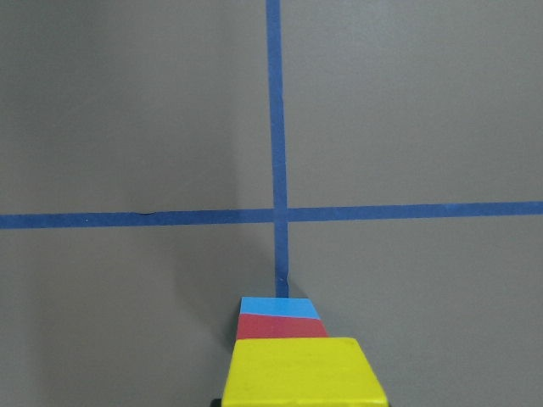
the yellow block camera range (meters) = 0.145
camera range to the spot at (169,225) (meters) = 0.283
